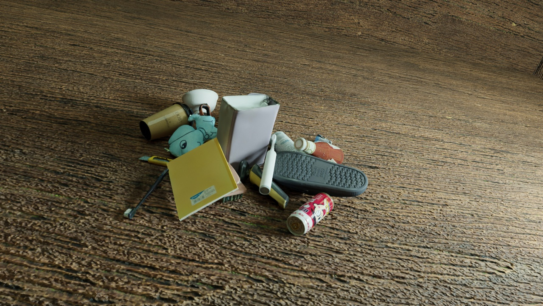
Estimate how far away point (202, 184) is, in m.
0.908
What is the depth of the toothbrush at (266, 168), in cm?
99.1
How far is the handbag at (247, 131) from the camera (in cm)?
103.0
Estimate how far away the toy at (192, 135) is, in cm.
107.2
